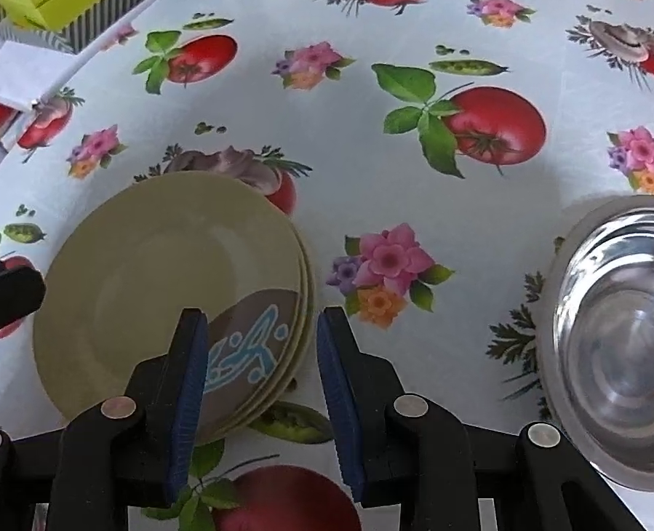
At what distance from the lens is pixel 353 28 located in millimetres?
321

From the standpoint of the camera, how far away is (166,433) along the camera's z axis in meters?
0.076

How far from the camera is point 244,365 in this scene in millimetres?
180

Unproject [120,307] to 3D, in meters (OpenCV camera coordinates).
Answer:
(-0.106, 0.024, 0.216)

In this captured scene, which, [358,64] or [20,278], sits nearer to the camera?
[20,278]

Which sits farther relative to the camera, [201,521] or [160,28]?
[160,28]

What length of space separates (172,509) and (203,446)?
0.036 m

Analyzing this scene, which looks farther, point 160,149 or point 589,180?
point 160,149

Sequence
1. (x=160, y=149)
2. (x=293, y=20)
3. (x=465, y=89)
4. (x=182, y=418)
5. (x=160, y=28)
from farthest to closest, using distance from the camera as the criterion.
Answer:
1. (x=160, y=28)
2. (x=293, y=20)
3. (x=160, y=149)
4. (x=465, y=89)
5. (x=182, y=418)

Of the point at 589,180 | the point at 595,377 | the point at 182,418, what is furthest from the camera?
the point at 589,180

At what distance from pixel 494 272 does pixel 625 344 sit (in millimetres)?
79

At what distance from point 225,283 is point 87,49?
0.378 meters

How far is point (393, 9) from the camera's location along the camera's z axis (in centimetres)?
32.6

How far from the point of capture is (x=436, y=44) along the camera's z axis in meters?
0.297

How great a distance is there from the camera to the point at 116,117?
0.323 metres

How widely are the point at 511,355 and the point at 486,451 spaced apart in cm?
12.8

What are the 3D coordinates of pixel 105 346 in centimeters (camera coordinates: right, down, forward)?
(-11.0, 4.4, 20.5)

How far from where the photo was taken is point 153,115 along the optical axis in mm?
313

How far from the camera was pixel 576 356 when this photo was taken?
18.5 centimetres

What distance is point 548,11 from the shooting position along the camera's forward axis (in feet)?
0.984

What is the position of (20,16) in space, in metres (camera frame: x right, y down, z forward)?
(-0.415, -0.336, 0.436)

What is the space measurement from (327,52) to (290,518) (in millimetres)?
304

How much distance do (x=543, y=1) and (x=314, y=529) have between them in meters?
0.411
